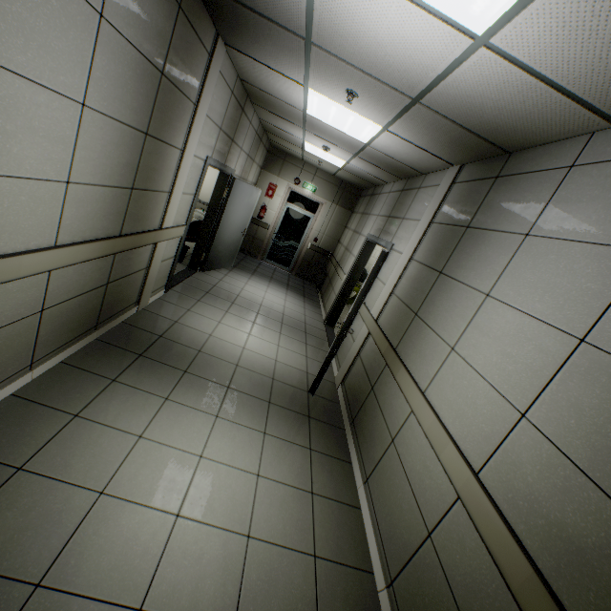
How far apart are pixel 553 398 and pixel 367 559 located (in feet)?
5.95

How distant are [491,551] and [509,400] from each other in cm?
76

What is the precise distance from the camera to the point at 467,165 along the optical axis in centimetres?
346

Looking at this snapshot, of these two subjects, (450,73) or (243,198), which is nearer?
(450,73)

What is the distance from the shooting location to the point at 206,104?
3.50 meters

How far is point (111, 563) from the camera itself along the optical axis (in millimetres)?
1664

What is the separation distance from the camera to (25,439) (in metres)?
2.04

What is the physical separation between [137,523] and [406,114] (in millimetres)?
3895

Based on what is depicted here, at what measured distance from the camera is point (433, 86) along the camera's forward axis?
2.29m

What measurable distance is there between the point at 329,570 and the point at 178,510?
44.3 inches

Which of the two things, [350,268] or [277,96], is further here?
[350,268]

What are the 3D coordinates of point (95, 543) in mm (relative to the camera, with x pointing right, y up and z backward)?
(-1175, -1336, -1713)

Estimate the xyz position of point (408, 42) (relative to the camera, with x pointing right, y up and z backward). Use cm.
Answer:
(65, 166, -193)

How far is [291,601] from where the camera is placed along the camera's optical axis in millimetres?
1858

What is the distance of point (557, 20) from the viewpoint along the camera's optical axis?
135 cm

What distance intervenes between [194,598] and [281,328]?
4.10m

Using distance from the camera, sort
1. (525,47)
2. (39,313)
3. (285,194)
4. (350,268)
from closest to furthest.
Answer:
(525,47) → (39,313) → (350,268) → (285,194)

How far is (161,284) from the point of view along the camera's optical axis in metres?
4.64

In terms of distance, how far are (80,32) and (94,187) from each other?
931 millimetres

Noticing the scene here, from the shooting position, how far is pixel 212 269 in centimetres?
687

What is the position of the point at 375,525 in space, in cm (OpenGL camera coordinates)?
(57, -178, -246)

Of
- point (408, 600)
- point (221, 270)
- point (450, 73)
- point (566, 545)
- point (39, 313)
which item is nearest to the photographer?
point (566, 545)

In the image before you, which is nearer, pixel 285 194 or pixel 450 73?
pixel 450 73
